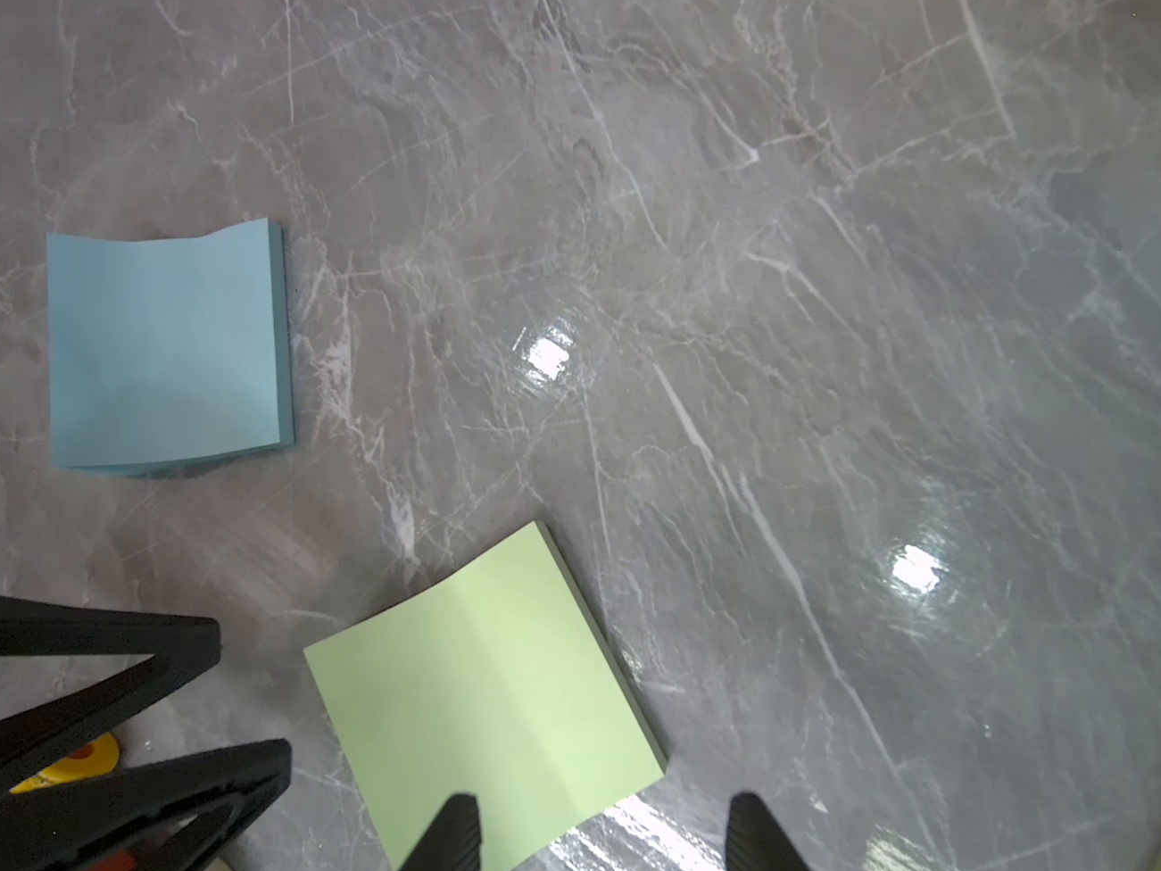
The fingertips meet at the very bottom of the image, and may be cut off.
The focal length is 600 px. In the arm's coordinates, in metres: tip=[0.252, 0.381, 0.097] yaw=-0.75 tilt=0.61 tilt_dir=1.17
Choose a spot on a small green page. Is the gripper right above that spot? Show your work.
Small green page: at (476, 694)
Where the gripper would land: (673, 703)
Offset right in the image ~ -0.059 m
Offset up in the image ~ 0.000 m
Image right, in the arm's axes = (cos(yaw), sin(yaw)) = (cos(-0.75), sin(-0.75)) = (0.732, -0.682)
Image up, in the arm's axes = (-sin(yaw), cos(yaw)) = (0.682, 0.732)
Move = offset right * image right + offset up * image up = -0.059 * (0.732, -0.682) + 0.000 * (0.682, 0.732) = (-0.043, 0.040) m
Target = tip + move = (0.252, 0.381) + (-0.043, 0.040) = (0.209, 0.421) m
Length of the move = sqrt((-0.043)**2 + 0.040**2) = 0.059 m
Lined up (within 0.02 m)? 0.059 >= 0.02, so no
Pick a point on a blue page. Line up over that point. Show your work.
Blue page: at (168, 311)
Where the gripper would land: (673, 703)
Offset right in the image ~ -0.179 m
Offset up in the image ~ 0.119 m
Image right, in the arm's axes = (cos(yaw), sin(yaw)) = (cos(-0.75), sin(-0.75)) = (0.732, -0.682)
Image up, in the arm's axes = (-sin(yaw), cos(yaw)) = (0.682, 0.732)
Move = offset right * image right + offset up * image up = -0.179 * (0.732, -0.682) + 0.119 * (0.682, 0.732) = (-0.050, 0.209) m
Target = tip + move = (0.252, 0.381) + (-0.050, 0.209) = (0.202, 0.590) m
Length of the move = sqrt((-0.050)**2 + 0.209**2) = 0.215 m
Lined up to begin with (within 0.02 m)? 0.215 >= 0.02, so no
